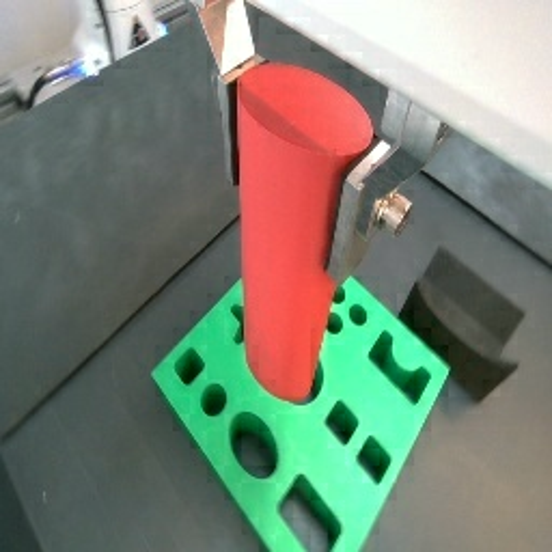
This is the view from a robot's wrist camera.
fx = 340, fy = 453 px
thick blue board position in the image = No thick blue board visible.
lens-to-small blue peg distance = No small blue peg in view.
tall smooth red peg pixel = (281, 259)
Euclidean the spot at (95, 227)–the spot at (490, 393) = 491 mm.
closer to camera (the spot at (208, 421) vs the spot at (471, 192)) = The spot at (208, 421).
